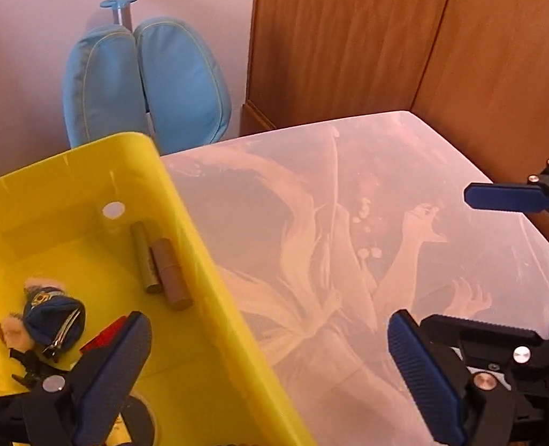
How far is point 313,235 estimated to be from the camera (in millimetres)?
376

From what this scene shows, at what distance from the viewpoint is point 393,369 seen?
275mm

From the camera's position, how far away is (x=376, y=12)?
1.983ft

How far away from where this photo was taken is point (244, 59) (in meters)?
1.18

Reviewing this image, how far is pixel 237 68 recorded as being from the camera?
3.919 ft

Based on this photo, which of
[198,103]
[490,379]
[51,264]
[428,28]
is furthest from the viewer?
[198,103]

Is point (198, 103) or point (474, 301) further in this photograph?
point (198, 103)

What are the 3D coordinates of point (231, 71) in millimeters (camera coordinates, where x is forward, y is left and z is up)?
(1195, 166, 599)

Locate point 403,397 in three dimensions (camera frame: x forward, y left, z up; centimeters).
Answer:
(25.6, -12.0, -16.1)

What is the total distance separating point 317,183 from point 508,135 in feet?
1.29

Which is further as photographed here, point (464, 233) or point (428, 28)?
point (428, 28)

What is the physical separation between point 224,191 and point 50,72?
901mm

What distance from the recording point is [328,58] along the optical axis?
805 millimetres

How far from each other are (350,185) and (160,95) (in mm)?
568

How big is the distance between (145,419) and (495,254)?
46.4 centimetres

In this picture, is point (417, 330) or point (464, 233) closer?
point (417, 330)

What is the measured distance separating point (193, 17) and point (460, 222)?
1.04 meters

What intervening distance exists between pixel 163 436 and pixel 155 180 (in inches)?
8.77

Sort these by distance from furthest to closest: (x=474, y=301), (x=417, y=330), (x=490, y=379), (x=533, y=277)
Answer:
1. (x=533, y=277)
2. (x=474, y=301)
3. (x=417, y=330)
4. (x=490, y=379)

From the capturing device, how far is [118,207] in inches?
13.00

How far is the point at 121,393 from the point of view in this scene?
8.2 cm

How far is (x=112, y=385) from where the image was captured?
7.8 centimetres

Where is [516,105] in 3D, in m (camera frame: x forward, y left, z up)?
(0.439, -0.433, 0.211)
